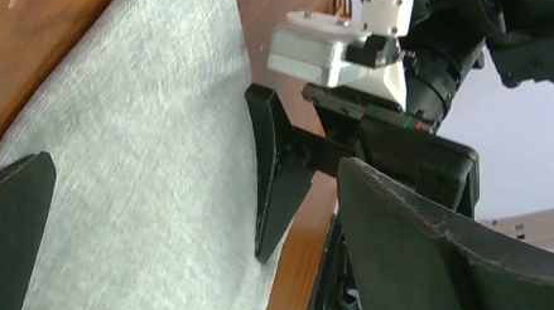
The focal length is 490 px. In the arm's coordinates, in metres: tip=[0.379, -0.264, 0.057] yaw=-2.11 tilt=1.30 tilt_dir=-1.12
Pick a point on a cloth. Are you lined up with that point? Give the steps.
Cloth: pixel (149, 290)
Where the gripper would land if it went straight down: (77, 162)
Gap right in the picture: about 0.051 m
Gap up in the picture: about -0.057 m
Picture right, in the arm's axes = (cos(yaw), sin(yaw)) = (cos(-2.11), sin(-2.11)) = (-0.513, -0.858)
Picture up, in the arm's axes = (-sin(yaw), cos(yaw)) = (0.858, -0.513)
Move = gap right * picture right + gap up * picture up = 0.051 * (-0.513, -0.858) + (-0.057) * (0.858, -0.513) = (-0.075, -0.015) m
New position = tip + move = (0.379, -0.264) + (-0.075, -0.015) = (0.304, -0.279) m
Distance to move = sqrt((-0.075)^2 + (-0.015)^2) = 0.076 m
Lined up (within 0.02 m)? 0.076 >= 0.02, so no
